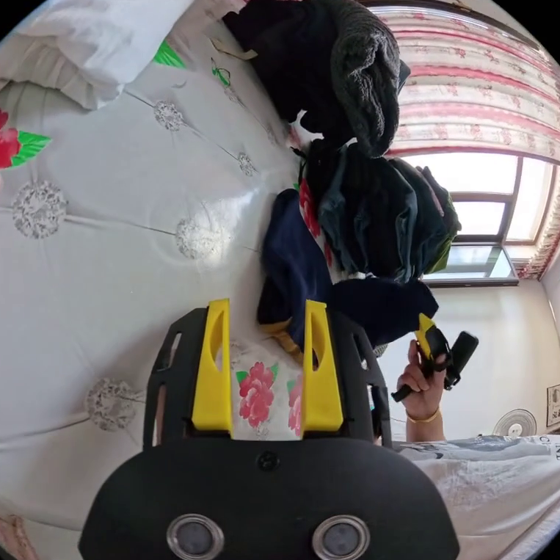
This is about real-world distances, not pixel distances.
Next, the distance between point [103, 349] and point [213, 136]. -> Approx. 213 mm.
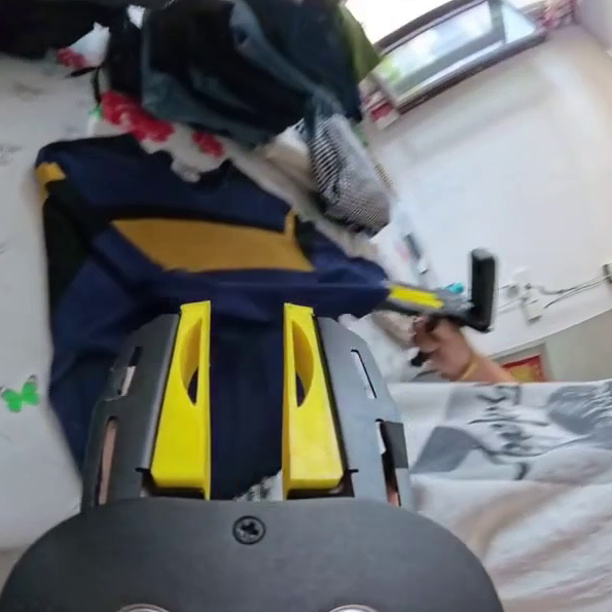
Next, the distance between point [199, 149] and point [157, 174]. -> Approx. 153 mm.
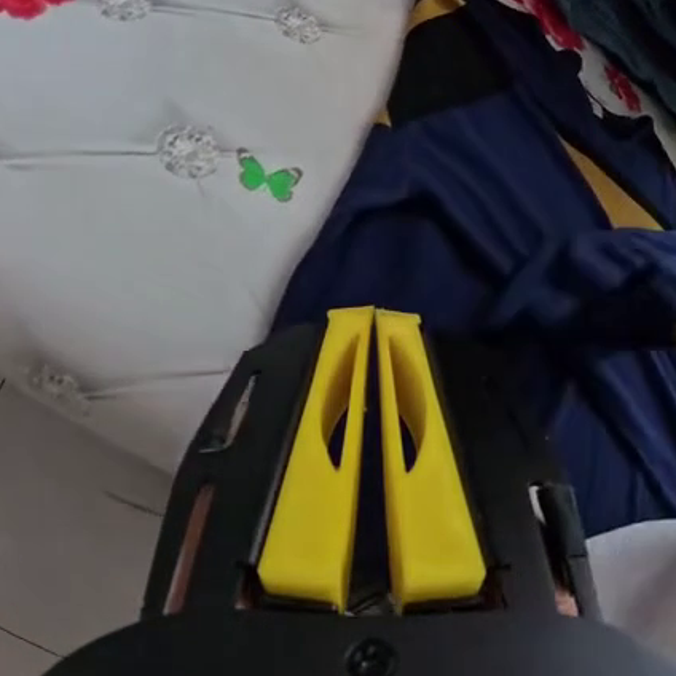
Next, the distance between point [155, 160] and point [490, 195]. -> Approx. 200 mm.
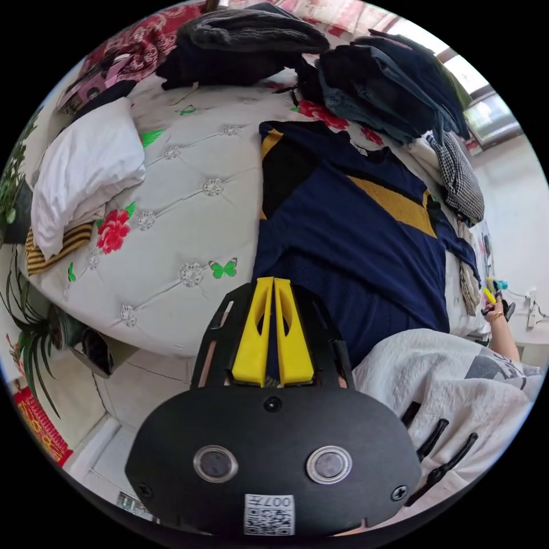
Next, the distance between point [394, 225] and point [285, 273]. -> Approx. 245 mm.
